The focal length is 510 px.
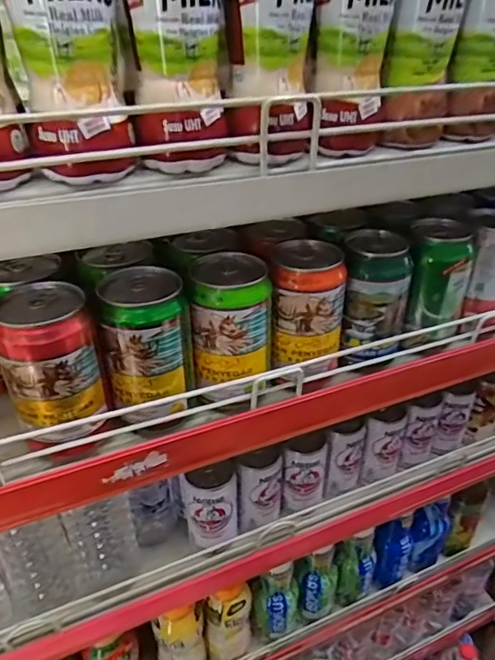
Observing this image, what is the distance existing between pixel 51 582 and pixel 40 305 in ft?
0.941

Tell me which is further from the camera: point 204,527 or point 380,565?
point 380,565

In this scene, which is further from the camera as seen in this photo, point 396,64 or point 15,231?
point 15,231

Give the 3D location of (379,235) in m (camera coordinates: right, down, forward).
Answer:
(0.112, -0.079, 0.432)

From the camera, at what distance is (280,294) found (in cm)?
39.6

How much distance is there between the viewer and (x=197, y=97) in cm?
28.0

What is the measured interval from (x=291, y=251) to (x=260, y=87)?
0.138m

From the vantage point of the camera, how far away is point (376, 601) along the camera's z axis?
0.719 metres

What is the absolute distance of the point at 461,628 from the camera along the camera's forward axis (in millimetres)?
991

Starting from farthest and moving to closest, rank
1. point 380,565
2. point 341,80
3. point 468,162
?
point 380,565 > point 468,162 > point 341,80

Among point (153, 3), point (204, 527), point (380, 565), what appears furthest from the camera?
point (380, 565)

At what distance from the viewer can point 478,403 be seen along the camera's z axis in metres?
0.611

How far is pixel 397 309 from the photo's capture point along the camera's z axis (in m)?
0.434

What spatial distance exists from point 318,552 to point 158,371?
0.393 meters

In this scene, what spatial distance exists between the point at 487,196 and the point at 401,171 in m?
0.093

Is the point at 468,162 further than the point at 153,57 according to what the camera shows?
Yes

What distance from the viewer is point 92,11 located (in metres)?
0.245

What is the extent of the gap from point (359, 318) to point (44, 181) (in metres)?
0.261

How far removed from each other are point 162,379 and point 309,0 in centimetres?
24.9

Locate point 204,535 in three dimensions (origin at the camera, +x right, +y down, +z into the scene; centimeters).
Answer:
(-4.3, 20.5, 50.5)

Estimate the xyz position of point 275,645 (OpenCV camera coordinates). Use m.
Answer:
(0.037, 0.414, 0.654)

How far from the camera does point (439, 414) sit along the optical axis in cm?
57.7

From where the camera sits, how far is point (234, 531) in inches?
21.42
